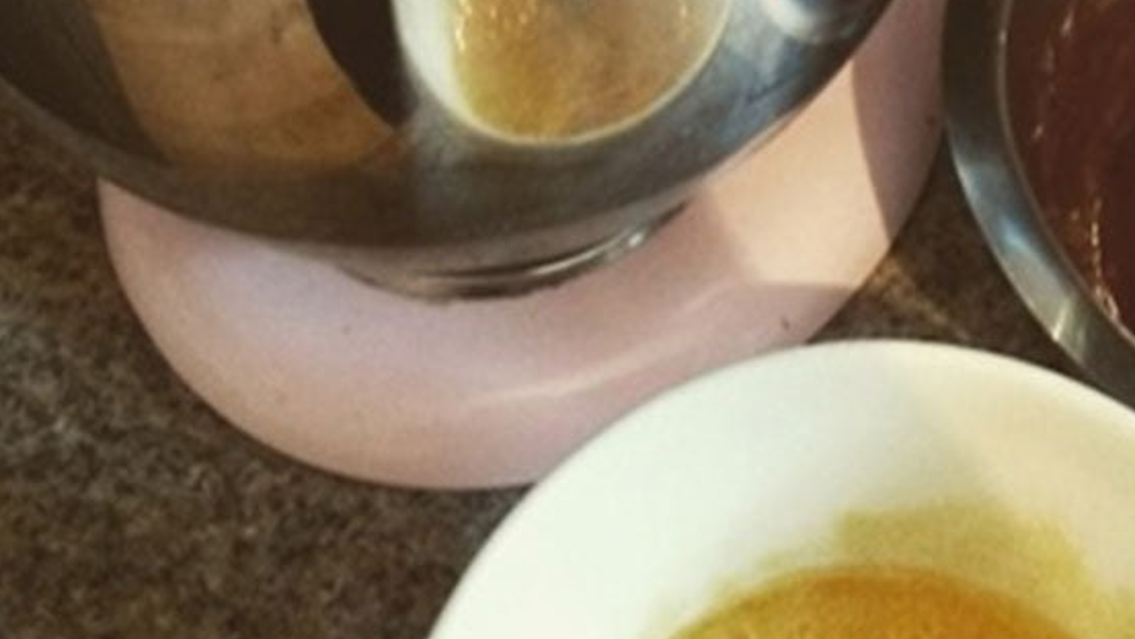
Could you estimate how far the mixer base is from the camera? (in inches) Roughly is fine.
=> Seen from the camera, the mixer base lies at a depth of 29 inches.
